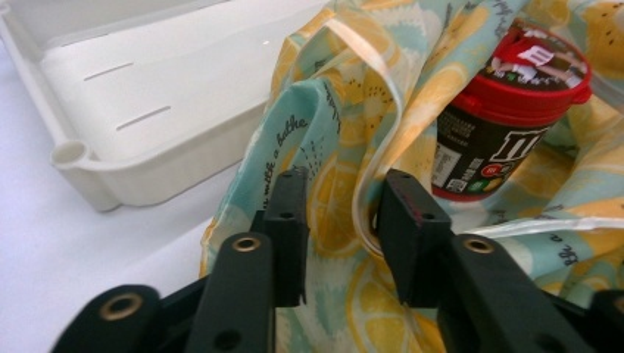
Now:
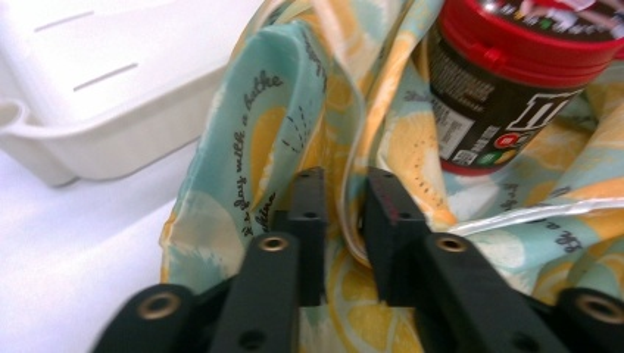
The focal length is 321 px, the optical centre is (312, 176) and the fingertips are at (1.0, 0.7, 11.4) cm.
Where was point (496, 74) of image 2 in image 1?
[475, 115]
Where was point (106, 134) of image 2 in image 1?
[151, 167]
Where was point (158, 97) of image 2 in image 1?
[194, 137]
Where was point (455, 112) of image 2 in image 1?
[445, 146]
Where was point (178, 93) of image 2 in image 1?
[209, 134]
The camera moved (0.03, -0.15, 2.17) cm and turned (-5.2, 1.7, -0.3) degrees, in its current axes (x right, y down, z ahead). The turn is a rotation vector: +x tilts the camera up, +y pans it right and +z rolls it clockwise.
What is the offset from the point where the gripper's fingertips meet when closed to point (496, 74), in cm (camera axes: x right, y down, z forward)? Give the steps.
Match in image 1: (475, 115)
Lens distortion: small
Corrected for the turn = (475, 115) rotated by (5.2, -1.7, 0.3) degrees = (467, 86)
Disparity in x = 467 - 496 = -29 px
Pixels from centre = 467 - 312 = 155 px
Depth = (focal length · move right - pixels from centre · move ahead) / disparity = (321 · 0.03 - 155 · 2.17) / (-29) = (9.63 - 336.35) / (-29) = -326.72 / (-29) = 11.3 cm
Right of the camera = (x - centre x) · depth / focal length = (496 - 312) · 11.3 / 321 = 6.5 cm
Down from the camera = (y - centre y) · depth / focal length = (74 - 176) · 11.3 / 321 = -3.6 cm
From the fingertips = (right, down, depth) - fingertips = (6.5, -3.6, 11.3) - (1.0, 0.7, 11.4) = (5.5, -4.3, -0.1) cm
Between the fingers? no
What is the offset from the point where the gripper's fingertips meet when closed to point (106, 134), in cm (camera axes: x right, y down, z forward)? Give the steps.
Match in image 1: (151, 167)
Lens distortion: small
Corrected for the turn = (151, 167) rotated by (5.2, -1.7, 0.3) degrees = (138, 136)
Disparity in x = 138 - 106 = 32 px
Pixels from centre = 138 - 312 = -174 px
Depth = (focal length · move right - pixels from centre · move ahead) / disparity = (321 · 0.03 - (-174) · 2.17) / 32 = (9.63 - (-377.58)) / 32 = 387.21 / 32 = 12.1 cm
Right of the camera = (x - centre x) · depth / focal length = (106 - 312) · 12.1 / 321 = -7.8 cm
Down from the camera = (y - centre y) · depth / focal length = (134 - 176) · 12.1 / 321 = -1.6 cm
From the fingertips = (right, down, depth) - fingertips = (-7.8, -1.6, 12.1) - (1.0, 0.7, 11.4) = (-8.8, -2.3, 0.7) cm
Between the fingers? no
